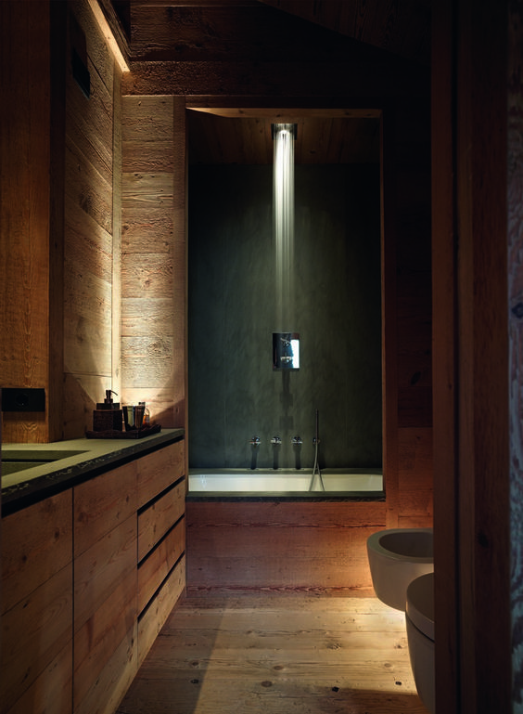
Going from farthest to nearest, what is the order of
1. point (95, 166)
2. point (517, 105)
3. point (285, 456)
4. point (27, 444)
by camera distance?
1. point (285, 456)
2. point (95, 166)
3. point (27, 444)
4. point (517, 105)

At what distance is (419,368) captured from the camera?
2.61 metres

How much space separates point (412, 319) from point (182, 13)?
79.4 inches

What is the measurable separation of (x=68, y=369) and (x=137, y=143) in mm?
1354

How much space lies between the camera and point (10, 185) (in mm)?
1912

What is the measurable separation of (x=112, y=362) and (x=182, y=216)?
85 centimetres

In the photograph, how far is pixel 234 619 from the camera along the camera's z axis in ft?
7.58

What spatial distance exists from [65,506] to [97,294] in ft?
4.53

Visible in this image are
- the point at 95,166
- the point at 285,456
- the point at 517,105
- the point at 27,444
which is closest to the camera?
the point at 517,105

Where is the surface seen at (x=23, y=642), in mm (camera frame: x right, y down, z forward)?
(-478, 572, 1000)

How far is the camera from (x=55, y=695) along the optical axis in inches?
44.8

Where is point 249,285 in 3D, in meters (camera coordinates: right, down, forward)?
(-0.08, -0.51, 3.57)

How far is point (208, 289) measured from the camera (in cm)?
358

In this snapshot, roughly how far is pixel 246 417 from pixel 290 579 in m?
1.24

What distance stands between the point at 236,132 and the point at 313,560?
2.59 m

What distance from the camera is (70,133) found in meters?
2.09

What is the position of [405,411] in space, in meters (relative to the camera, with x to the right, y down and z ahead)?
(0.75, 0.29, 2.60)

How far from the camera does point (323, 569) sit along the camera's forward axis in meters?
2.54

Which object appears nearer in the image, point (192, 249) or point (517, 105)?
point (517, 105)

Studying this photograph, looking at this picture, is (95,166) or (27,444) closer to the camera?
(27,444)

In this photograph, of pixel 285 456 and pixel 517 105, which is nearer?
pixel 517 105

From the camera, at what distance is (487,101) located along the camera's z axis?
707 millimetres

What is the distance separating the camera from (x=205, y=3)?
260 cm
